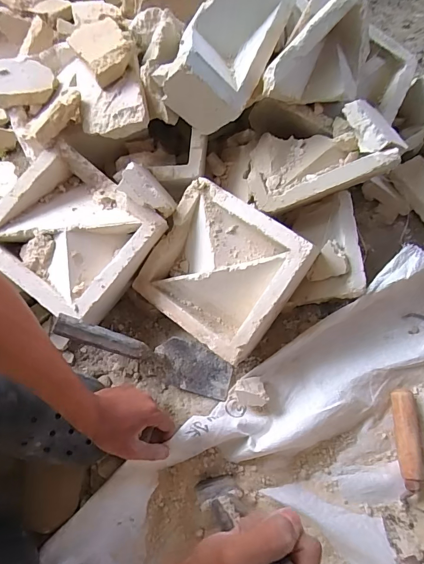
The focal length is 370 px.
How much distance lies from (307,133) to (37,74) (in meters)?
0.422

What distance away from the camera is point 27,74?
1.883 ft

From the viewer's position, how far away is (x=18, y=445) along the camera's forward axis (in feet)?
1.429

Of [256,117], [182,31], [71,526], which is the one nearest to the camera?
[71,526]

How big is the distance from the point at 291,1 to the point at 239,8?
0.236ft

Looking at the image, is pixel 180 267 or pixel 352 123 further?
pixel 180 267

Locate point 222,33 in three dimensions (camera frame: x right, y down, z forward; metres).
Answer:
(0.015, -0.349, 0.531)

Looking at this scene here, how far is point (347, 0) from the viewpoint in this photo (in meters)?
0.487

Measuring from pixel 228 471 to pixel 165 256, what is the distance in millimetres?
325

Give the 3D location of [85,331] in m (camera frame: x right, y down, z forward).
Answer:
(-0.165, 0.065, 0.482)

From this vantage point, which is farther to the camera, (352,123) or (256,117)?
(256,117)

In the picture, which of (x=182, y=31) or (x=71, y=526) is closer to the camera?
(x=71, y=526)

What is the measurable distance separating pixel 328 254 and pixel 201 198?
201mm

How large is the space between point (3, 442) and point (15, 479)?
5.33 inches

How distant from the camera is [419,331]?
0.598 m

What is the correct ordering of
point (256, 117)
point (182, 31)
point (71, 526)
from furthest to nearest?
point (256, 117) > point (182, 31) > point (71, 526)

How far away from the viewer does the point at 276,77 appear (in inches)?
19.23

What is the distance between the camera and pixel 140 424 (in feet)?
1.501

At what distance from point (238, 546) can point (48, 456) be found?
0.314 meters

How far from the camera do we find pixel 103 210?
1.770 feet

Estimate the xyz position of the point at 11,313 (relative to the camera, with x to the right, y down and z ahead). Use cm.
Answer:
(-18.7, 3.0, 34.6)

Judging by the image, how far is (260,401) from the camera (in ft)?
1.750

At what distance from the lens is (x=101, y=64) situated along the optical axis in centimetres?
52.1
